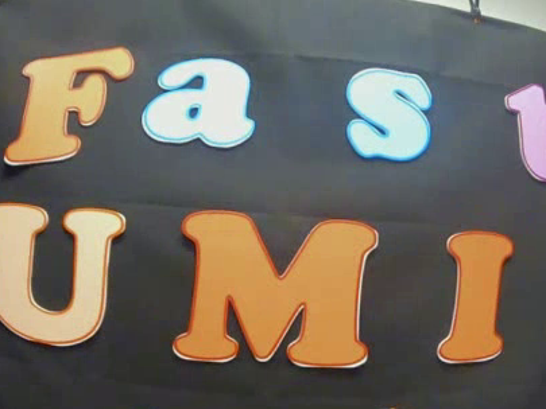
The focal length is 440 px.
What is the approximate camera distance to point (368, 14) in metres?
0.90

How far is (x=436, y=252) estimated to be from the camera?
30.97 inches

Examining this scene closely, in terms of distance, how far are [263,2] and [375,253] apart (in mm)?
675

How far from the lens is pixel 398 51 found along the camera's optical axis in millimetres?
878

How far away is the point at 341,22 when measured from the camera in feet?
2.90

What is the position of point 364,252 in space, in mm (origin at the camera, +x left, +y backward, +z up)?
(-169, -778, -99)

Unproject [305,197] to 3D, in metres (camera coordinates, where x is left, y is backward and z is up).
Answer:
(-0.061, -0.806, 0.016)

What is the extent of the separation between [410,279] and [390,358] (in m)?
0.18

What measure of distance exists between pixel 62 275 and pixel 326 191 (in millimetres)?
552

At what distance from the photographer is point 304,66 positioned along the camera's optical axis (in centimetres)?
85.6

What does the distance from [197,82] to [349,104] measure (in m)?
0.32

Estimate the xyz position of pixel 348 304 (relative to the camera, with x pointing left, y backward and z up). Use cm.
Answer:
(-13.9, -76.2, -20.8)

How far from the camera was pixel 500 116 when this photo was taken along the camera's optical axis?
0.85 metres

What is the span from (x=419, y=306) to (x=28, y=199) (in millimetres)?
822

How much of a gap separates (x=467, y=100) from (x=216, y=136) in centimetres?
54.9

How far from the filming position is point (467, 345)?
75.3 centimetres

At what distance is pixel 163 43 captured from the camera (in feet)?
2.89

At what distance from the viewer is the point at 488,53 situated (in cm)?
89.0
